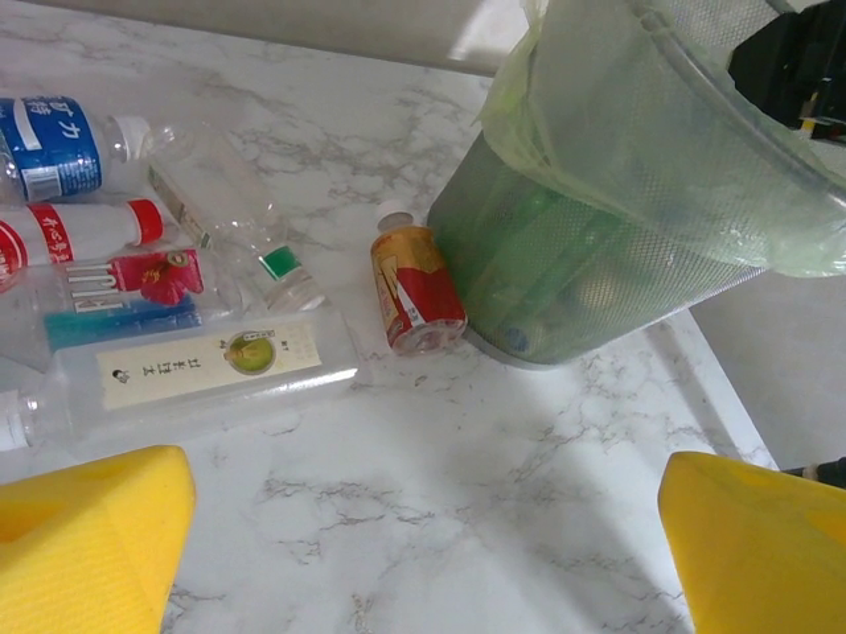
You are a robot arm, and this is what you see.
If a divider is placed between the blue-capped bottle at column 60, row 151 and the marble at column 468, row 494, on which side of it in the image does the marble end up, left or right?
right
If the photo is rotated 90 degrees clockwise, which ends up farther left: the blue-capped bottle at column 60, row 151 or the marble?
the marble
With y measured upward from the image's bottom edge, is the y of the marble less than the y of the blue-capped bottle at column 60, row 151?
yes
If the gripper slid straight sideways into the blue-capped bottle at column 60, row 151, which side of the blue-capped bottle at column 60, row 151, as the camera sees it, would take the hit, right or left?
right
